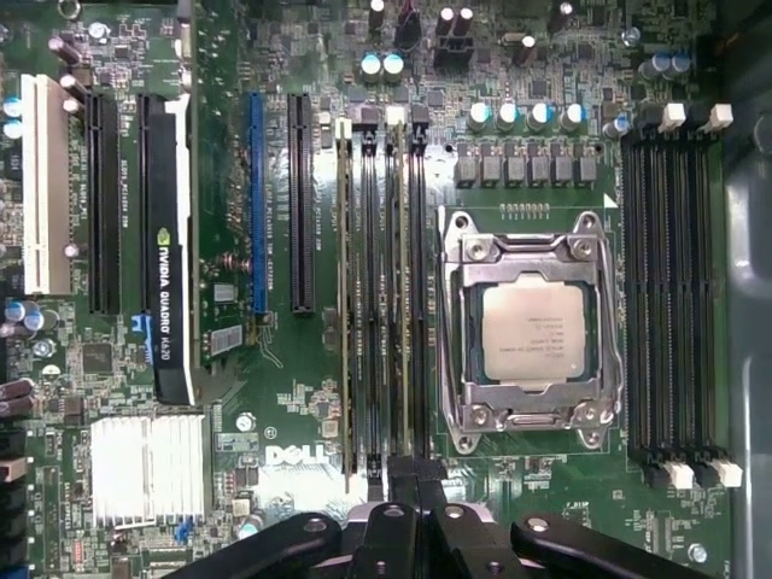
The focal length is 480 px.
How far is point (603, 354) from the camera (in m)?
0.20
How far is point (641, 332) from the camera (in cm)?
20.6
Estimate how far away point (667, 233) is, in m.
0.21
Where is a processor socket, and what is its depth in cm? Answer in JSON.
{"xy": [533, 332], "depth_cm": 19.9}
